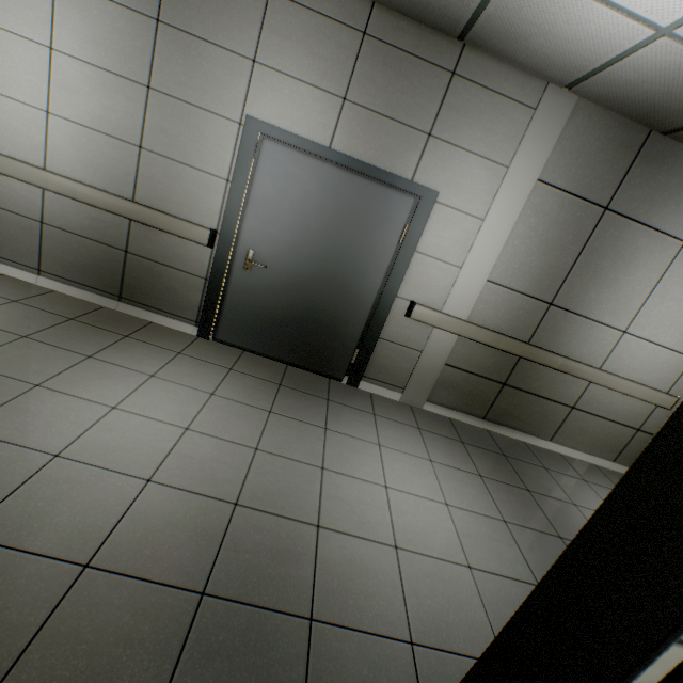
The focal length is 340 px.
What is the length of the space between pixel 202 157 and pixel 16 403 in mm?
2434

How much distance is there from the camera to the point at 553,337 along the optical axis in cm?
374

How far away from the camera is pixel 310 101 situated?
3.00 m

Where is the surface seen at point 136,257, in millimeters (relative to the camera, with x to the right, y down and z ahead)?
(-2077, -847, 3453)

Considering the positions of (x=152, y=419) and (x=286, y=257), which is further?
(x=286, y=257)

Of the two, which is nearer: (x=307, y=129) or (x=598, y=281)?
(x=307, y=129)

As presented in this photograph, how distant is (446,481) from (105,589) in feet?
7.79

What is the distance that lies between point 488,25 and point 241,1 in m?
1.95

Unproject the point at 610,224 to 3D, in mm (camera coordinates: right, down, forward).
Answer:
(2637, -1144, 3342)

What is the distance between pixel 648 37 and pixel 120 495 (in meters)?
4.09

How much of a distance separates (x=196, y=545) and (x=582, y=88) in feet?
14.0

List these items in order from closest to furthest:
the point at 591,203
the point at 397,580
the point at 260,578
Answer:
the point at 260,578
the point at 397,580
the point at 591,203

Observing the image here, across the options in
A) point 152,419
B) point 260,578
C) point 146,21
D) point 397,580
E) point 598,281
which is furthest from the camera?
point 598,281

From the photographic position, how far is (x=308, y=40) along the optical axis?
285 centimetres

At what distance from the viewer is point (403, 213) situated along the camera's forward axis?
10.8 feet

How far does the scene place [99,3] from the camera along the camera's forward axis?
9.09 ft

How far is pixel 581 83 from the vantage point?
2.78 metres

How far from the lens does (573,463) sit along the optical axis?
4082 millimetres

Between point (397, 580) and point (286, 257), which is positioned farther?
point (286, 257)

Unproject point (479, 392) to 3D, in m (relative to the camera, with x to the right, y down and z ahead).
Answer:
(1.61, 0.59, 3.97)

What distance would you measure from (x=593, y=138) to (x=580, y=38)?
1.04 meters

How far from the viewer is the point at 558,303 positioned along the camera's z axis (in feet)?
11.8

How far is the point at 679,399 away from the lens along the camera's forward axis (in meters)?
4.00
